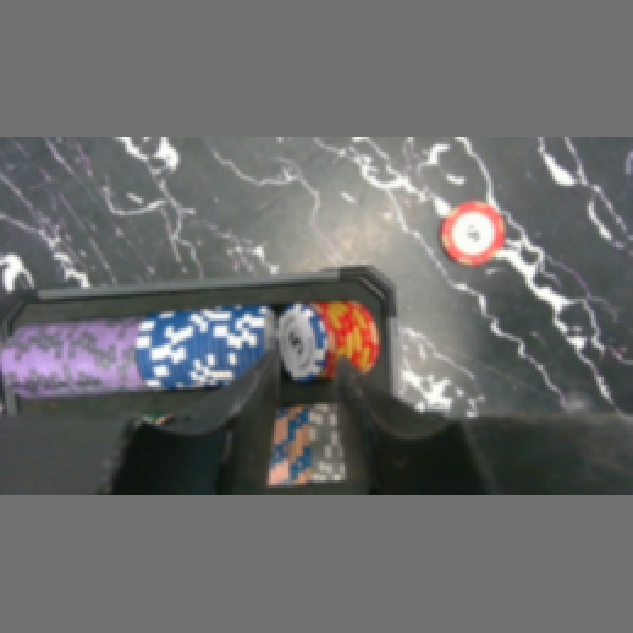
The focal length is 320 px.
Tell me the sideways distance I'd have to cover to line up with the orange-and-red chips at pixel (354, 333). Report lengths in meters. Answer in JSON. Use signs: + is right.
{"right_m": 0.023}

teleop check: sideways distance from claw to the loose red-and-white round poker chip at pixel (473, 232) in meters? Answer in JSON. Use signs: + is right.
{"right_m": 0.105}

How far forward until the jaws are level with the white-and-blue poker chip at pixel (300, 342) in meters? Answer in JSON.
{"value_m": 0.010}

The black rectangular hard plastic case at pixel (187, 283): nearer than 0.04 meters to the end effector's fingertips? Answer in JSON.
{"value": false}

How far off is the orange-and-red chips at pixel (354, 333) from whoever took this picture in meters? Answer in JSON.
{"value_m": 0.152}

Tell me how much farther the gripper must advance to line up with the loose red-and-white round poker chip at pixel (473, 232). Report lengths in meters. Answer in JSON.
{"value_m": 0.089}

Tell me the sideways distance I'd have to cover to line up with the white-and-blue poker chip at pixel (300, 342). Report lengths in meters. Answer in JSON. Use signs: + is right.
{"right_m": -0.003}

